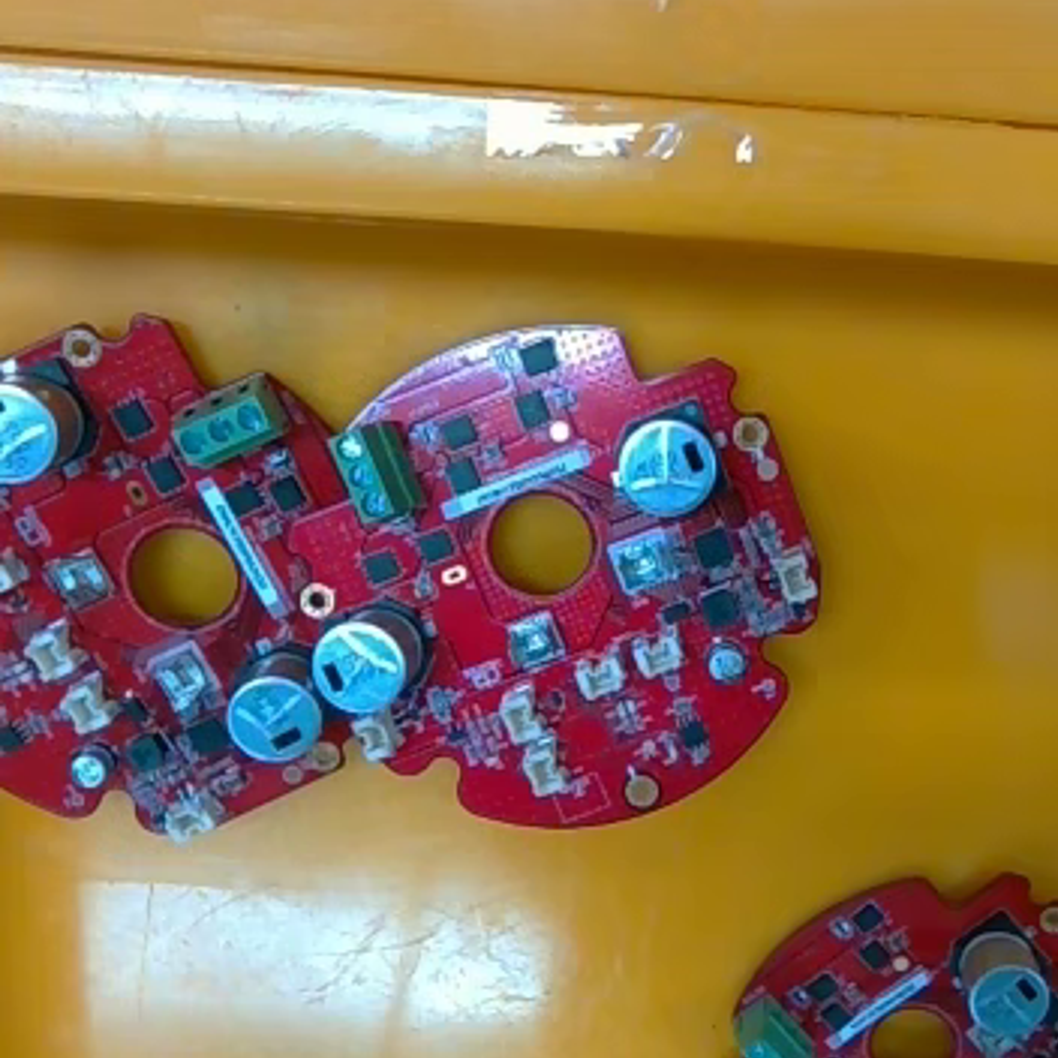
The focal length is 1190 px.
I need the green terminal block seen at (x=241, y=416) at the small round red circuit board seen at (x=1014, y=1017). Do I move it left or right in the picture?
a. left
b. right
b.
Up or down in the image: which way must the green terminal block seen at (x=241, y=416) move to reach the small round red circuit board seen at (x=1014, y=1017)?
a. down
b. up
a.
